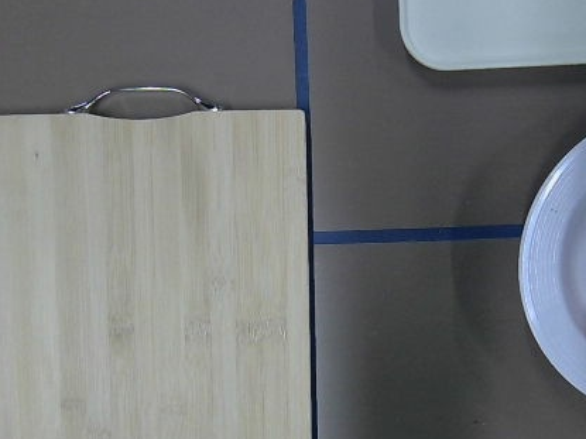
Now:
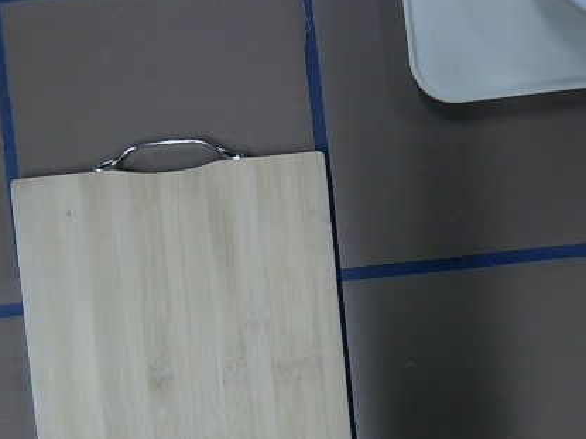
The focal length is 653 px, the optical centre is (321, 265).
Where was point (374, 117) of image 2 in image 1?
[359, 78]
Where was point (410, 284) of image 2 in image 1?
[382, 252]
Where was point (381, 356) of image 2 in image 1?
[348, 323]
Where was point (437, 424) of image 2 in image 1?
[398, 395]
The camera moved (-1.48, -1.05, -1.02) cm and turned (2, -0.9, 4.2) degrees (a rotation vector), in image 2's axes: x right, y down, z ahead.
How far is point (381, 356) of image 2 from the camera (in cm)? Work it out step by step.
Same point in image 1: (348, 323)
Lens distortion: small
Without the rotation = (348, 323) rotated by (-2, 0.9, -4.2) degrees = (363, 344)
Disparity in x = 363 − 381 = -18 px
Pixels from centre = 363 − 321 = 42 px
Depth = (focal length × move right − pixels from centre × move ahead) / disparity = (653 × (-1.48) − 42 × (-1.02)) / (-18) = (-966.44 − (-42.84)) / (-18) = -923.6 / (-18) = 51.3 cm
